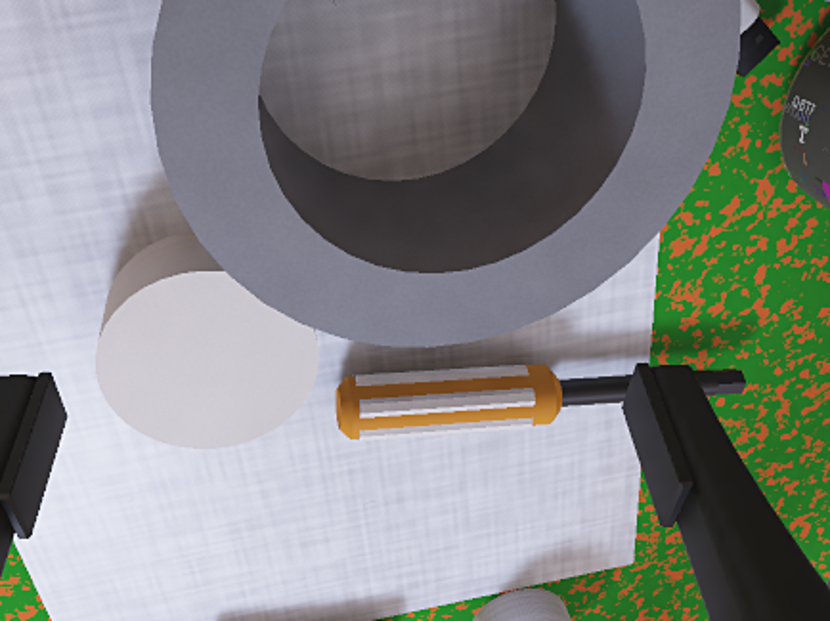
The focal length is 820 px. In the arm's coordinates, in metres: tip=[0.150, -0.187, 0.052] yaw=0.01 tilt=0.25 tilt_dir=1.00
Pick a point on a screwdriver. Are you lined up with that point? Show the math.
Screwdriver: pixel (480, 398)
Spot straight below the gripper: (309, 230)
Gap right in the picture ≈ 0.051 m
Gap up in the picture ≈ -0.076 m
Picture right, in the arm's axes = (cos(yaw), sin(yaw)) = (cos(0.01), sin(0.01)) = (1.000, 0.010)
Picture up, in the arm's axes = (-sin(yaw), cos(yaw)) = (-0.010, 1.000)
Move = gap right · picture right + gap up · picture up = 0.051 · (1.000, 0.010) + (-0.076) · (-0.010, 1.000) = (0.052, -0.075) m
New position = tip + move = (0.150, -0.187) + (0.052, -0.075) = (0.202, -0.262) m
Distance to move = √(0.052² + (-0.075)²) = 0.091 m
Lined up (within 0.02 m)? 0.091 ≥ 0.02, so no
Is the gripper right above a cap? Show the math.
Cap: pixel (197, 350)
Spot straight below the gripper: (309, 230)
Gap right in the picture ≈ -0.026 m
Gap up in the picture ≈ -0.046 m
Picture right, in the arm's axes = (cos(yaw), sin(yaw)) = (cos(0.01), sin(0.01)) = (1.000, 0.010)
Picture up, in the arm's axes = (-sin(yaw), cos(yaw)) = (-0.010, 1.000)
Move = gap right · picture right + gap up · picture up = -0.026 · (1.000, 0.010) + (-0.046) · (-0.010, 1.000) = (-0.026, -0.046) m
New position = tip + move = (0.150, -0.187) + (-0.026, -0.046) = (0.124, -0.233) m
Distance to move = √((-0.026)² + (-0.046)²) = 0.053 m
Lined up (within 0.02 m)? 0.053 ≥ 0.02, so no
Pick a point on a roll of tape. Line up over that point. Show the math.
Roll of tape: pixel (580, 125)
Spot straight below the gripper: (309, 230)
Gap right in the picture ≈ 0.064 m
Gap up in the picture ≈ 0.011 m
Picture right, in the arm's axes = (cos(yaw), sin(yaw)) = (cos(0.01), sin(0.01)) = (1.000, 0.010)
Picture up, in the arm's axes = (-sin(yaw), cos(yaw)) = (-0.010, 1.000)
Move = gap right · picture right + gap up · picture up = 0.064 · (1.000, 0.010) + 0.011 · (-0.010, 1.000) = (0.064, 0.012) m
New position = tip + move = (0.150, -0.187) + (0.064, 0.012) = (0.214, -0.175) m
Distance to move = √(0.064² + 0.012²) = 0.065 m
Lined up before moving (within 0.02 m)? 0.065 ≥ 0.02, so no
